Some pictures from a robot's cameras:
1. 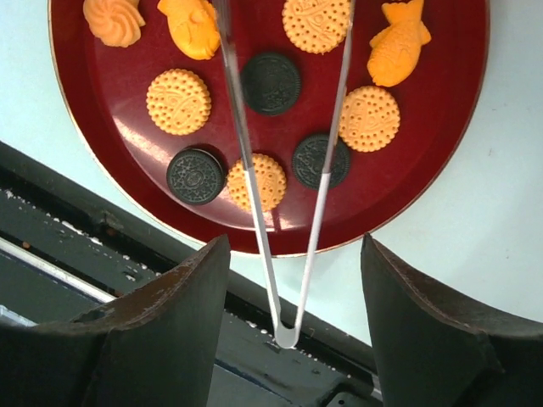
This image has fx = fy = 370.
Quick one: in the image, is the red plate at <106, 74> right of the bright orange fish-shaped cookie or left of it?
left

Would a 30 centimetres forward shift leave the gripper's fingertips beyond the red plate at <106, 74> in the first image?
yes

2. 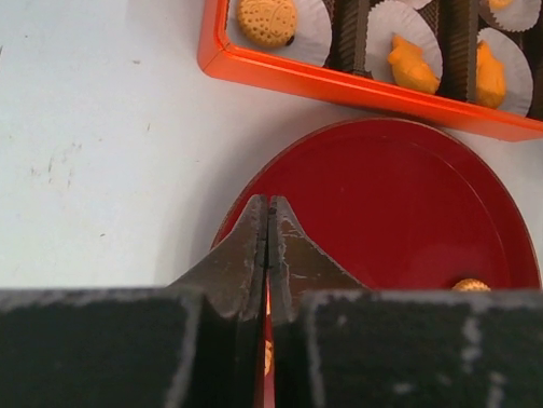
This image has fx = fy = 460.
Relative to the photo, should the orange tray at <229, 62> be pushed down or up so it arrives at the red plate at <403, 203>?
down

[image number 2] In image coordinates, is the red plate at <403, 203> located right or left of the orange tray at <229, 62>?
right

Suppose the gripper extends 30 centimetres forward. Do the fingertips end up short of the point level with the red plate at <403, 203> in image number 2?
no

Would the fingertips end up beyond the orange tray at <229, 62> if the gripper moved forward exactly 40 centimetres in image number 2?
yes

